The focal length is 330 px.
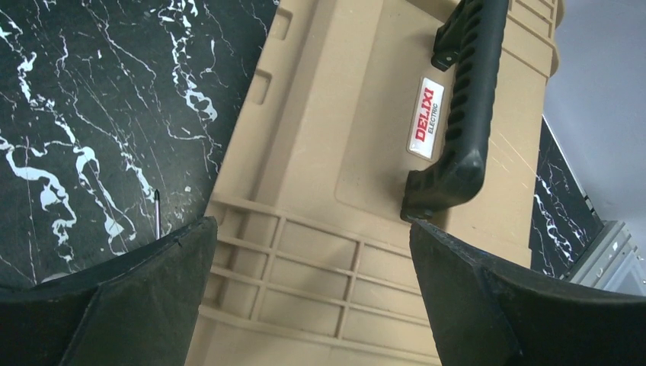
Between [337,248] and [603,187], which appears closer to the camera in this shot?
[337,248]

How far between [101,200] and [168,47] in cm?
18.2

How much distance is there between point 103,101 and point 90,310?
0.340 metres

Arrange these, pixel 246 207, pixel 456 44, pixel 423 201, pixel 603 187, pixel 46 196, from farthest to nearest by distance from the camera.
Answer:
pixel 603 187, pixel 46 196, pixel 456 44, pixel 423 201, pixel 246 207

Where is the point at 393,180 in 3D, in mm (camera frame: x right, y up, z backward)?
(47, 4, -202)

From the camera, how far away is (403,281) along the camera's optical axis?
0.636ft

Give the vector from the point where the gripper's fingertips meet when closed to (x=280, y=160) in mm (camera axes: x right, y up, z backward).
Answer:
(-17, 31, -25)

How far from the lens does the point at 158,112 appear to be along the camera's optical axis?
0.356 metres

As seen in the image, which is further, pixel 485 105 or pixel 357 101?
pixel 357 101

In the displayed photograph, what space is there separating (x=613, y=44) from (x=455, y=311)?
0.663 m

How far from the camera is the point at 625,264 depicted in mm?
651

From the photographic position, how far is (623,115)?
1.836 feet

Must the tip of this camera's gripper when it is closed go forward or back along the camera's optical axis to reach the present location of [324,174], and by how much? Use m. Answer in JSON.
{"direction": "forward", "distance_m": 0.030}

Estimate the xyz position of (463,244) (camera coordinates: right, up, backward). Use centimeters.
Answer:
(4.8, -1.9, -10.8)

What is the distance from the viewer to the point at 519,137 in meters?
0.248

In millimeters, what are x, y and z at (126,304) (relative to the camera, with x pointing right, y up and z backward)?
(-46, -29, -79)

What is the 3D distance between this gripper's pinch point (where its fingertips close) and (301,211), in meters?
0.024

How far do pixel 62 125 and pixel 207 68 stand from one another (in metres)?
0.158

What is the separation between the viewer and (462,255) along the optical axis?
0.322ft

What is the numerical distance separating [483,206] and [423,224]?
0.115 meters

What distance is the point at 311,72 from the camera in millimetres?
188

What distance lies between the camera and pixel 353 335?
0.578ft

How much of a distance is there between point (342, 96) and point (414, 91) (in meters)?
0.061

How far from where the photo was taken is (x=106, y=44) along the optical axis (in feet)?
1.128

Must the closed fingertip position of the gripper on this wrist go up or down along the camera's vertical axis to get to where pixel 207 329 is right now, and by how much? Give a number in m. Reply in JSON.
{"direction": "down", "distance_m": 0.050}

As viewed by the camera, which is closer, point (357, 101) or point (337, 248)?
point (337, 248)

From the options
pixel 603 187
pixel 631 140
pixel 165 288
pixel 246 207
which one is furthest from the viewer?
pixel 603 187
